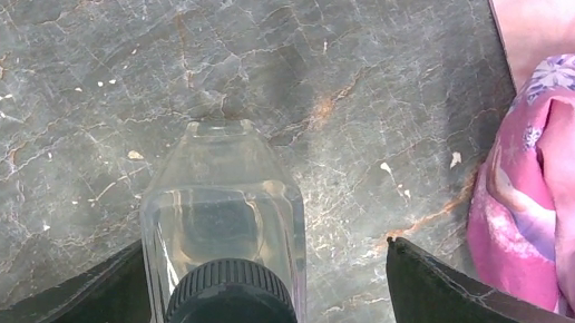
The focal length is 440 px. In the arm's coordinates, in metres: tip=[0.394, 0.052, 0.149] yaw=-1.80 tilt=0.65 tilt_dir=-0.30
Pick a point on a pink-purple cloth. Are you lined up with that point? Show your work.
Pink-purple cloth: at (551, 219)
Spot straight below the gripper: (271, 253)
Error right in the image ~ 0.156 m
Error up in the image ~ -0.013 m (measured parallel to the ground, though from here the point appears above the landing spot)
Image right, in the arm's axes = (cos(yaw), sin(yaw)) = (cos(-1.80), sin(-1.80)) = (-0.227, -0.974)
Image up, in the arm's axes = (-sin(yaw), cos(yaw)) = (0.974, -0.227)
Move = error right * image right + error up * image up = 0.156 * (-0.227, -0.974) + (-0.013) * (0.974, -0.227) = (-0.048, -0.149) m
New position = tip + move = (0.394, 0.052) + (-0.048, -0.149) = (0.346, -0.097) m
Length of the move = sqrt((-0.048)**2 + (-0.149)**2) = 0.157 m
Lined up (within 0.02 m)? 0.157 >= 0.02, so no
